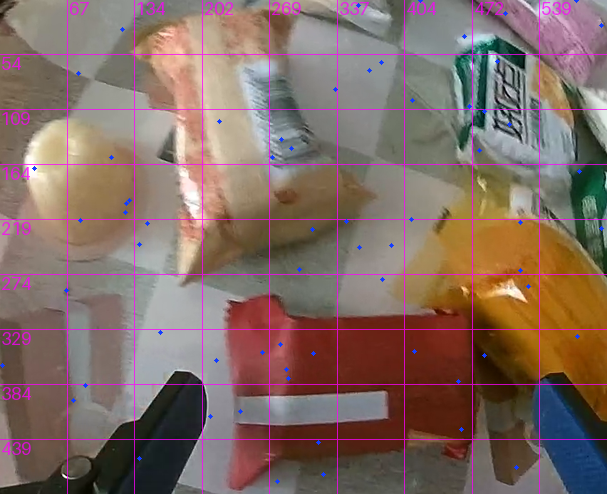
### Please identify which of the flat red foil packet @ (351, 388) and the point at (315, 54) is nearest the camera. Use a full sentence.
When the flat red foil packet @ (351, 388) and the point at (315, 54) are compared by distance to the camera, the closer is the flat red foil packet @ (351, 388).

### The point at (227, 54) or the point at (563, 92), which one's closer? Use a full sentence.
Of the point at (563, 92) and the point at (227, 54), the one in front from the camera's view is the point at (227, 54).

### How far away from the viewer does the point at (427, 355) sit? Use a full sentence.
From where the picture was taken, the point at (427, 355) is about 4.9 inches away.

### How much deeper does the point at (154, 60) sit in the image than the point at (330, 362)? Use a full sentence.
Taking the point at (330, 362) as the reference, the point at (154, 60) is farther away by 0.9 inches.

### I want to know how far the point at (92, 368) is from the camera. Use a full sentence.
The point at (92, 368) lies at roughly 5.3 inches from the camera.

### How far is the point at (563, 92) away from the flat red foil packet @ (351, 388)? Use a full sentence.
The direct distance between the point at (563, 92) and the flat red foil packet @ (351, 388) works out to 6.4 inches.

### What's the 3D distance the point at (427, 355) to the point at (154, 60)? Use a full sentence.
The direct distance between the point at (427, 355) and the point at (154, 60) works out to 5.3 inches.

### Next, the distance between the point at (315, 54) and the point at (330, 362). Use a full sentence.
From the point at (315, 54) to the point at (330, 362) it is 5.3 inches.

